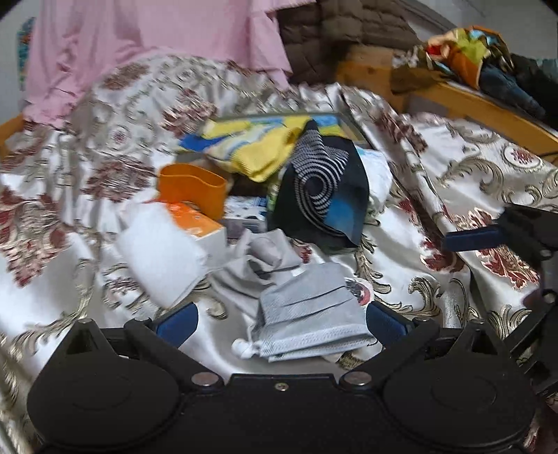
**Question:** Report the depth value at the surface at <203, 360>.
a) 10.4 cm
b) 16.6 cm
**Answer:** b) 16.6 cm

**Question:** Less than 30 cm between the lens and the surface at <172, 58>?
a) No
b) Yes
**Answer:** a) No

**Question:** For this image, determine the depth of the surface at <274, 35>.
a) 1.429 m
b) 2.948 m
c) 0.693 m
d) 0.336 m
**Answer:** c) 0.693 m

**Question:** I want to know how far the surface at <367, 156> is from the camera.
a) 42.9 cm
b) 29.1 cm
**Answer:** b) 29.1 cm

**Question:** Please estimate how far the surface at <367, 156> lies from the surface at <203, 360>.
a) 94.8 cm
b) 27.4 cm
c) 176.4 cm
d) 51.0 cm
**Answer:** b) 27.4 cm

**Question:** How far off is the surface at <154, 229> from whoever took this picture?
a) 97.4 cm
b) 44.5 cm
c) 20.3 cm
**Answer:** c) 20.3 cm

